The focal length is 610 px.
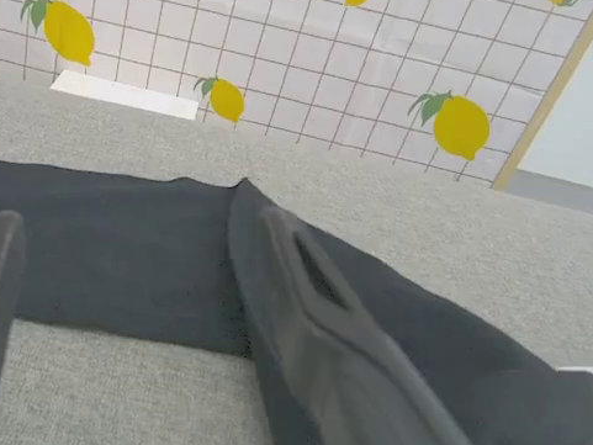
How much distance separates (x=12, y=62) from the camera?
2.890ft

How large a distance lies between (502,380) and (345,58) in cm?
72.3

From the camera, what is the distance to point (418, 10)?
88.0 centimetres

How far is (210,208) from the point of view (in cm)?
32.4

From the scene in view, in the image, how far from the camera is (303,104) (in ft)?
3.125

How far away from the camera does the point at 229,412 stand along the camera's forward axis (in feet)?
0.750

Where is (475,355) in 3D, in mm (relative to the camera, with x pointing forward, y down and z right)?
(271, 52, 67)

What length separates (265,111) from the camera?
957 millimetres

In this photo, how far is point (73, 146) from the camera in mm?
342

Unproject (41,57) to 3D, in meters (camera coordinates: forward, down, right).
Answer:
(0.884, -0.264, -0.395)

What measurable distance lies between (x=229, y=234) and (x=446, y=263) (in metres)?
0.121

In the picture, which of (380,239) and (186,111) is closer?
(380,239)

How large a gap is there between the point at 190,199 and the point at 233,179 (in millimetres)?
45

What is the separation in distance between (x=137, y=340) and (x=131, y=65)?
2.458 ft

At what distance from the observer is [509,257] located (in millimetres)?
387

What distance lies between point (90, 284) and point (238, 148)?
0.177 metres

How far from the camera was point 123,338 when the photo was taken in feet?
0.779

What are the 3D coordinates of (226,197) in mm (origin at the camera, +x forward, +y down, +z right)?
(337, -14, -39)

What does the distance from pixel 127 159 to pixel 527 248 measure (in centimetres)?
23.7
